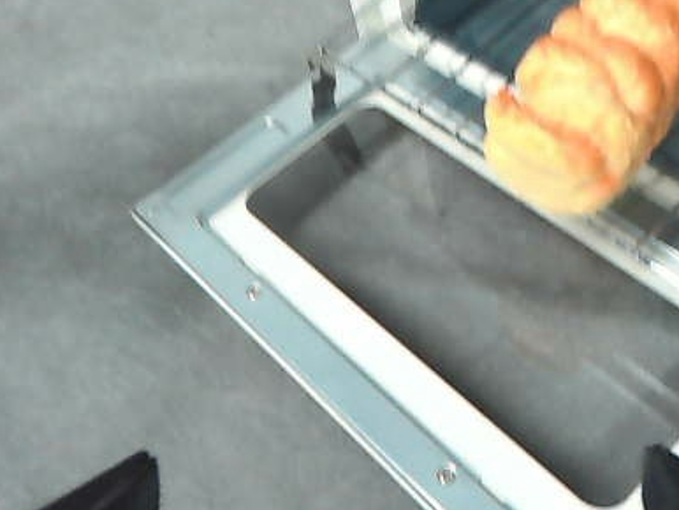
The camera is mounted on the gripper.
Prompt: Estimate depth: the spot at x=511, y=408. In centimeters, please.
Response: 34.1 centimeters.

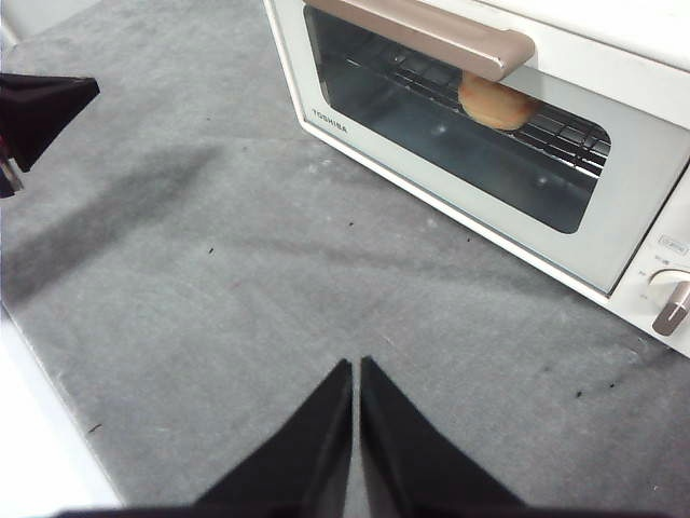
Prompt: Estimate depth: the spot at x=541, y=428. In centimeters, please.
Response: 30.8 centimeters.

